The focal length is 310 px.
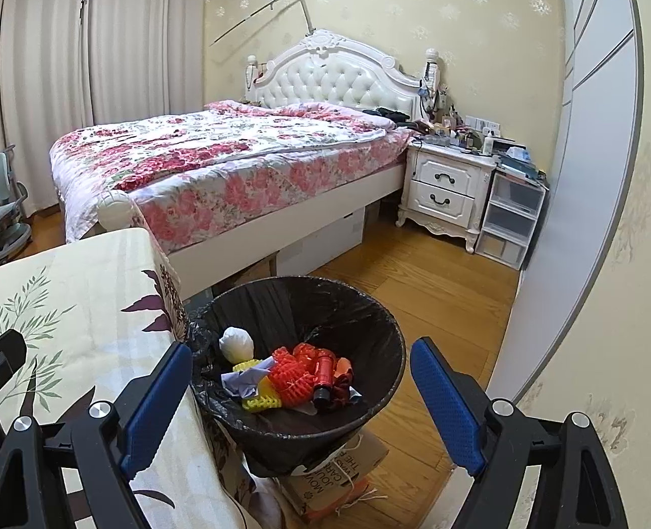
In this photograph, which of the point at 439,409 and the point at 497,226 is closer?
the point at 439,409

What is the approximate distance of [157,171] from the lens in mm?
714

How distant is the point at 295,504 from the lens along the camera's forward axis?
44.7 centimetres

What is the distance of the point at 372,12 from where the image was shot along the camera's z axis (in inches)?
70.16

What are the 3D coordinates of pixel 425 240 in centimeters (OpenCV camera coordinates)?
(62.5, -14.9, 185.5)

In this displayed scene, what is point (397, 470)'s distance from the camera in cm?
70.2

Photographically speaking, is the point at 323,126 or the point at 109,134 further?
the point at 109,134

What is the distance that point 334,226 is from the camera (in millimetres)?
1482

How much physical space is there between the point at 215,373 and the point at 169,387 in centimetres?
29.0

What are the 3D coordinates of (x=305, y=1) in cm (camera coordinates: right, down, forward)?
(-11.4, -234.3, 202.3)

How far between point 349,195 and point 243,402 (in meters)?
1.23

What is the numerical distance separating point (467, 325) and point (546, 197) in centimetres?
94.5

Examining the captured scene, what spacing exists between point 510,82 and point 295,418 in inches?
86.27

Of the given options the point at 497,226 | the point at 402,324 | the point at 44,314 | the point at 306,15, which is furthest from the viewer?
the point at 306,15

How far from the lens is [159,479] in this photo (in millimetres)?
152

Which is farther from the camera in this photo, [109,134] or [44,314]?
[109,134]

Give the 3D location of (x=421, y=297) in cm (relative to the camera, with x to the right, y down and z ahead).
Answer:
(44.5, 15.2, 137.7)

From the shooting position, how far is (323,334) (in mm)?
478

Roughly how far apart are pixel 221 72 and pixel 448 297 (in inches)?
130.59

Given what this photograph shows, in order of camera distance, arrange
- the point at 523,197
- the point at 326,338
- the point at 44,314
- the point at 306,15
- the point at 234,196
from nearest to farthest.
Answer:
1. the point at 44,314
2. the point at 326,338
3. the point at 234,196
4. the point at 523,197
5. the point at 306,15

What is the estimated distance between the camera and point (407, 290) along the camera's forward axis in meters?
1.42

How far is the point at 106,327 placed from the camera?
25.7cm

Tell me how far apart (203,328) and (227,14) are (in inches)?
146.49
